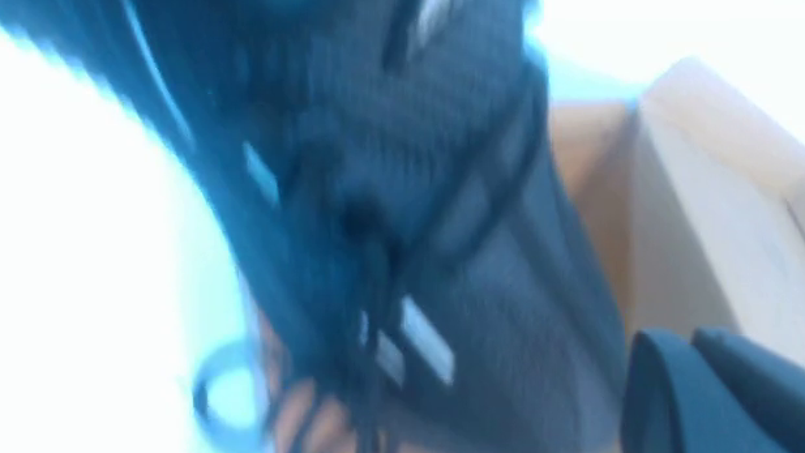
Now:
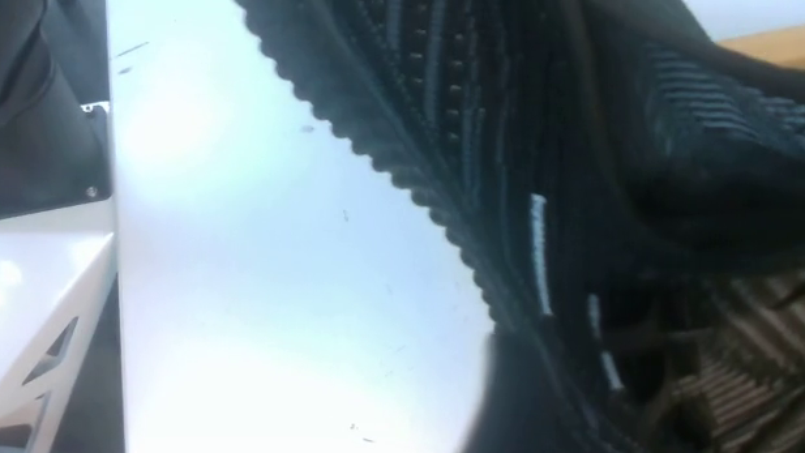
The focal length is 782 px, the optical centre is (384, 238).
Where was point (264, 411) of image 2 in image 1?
out of view
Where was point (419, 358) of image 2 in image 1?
[35, 430]
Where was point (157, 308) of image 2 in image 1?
out of view
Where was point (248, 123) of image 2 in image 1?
out of view
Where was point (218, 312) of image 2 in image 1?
out of view
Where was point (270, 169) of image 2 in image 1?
out of view
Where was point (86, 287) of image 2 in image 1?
out of view
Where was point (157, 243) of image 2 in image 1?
out of view
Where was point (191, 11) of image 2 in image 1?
out of view
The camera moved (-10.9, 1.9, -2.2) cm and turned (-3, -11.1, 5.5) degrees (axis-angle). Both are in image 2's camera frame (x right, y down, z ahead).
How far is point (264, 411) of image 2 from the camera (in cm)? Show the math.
In image 1: out of view, so can't triangulate
Depth: about 45.0 cm
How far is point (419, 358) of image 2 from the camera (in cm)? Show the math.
In image 1: (35, 430)
Lens distortion: small
Corrected for the turn = (35, 430) rotated by (3, 11.1, -5.5) degrees = (223, 400)
Disparity in x = 223 - 419 = -196 px
Pixels from centre = 223 - 384 = -161 px
Depth = (focal length * move right - pixels from centre * move ahead) / disparity = (782 * (-10.9) - (-161) * (-2.2)) / (-196) = (-8523.8 - 354.2) / (-196) = -8878 / (-196) = 45.3 cm
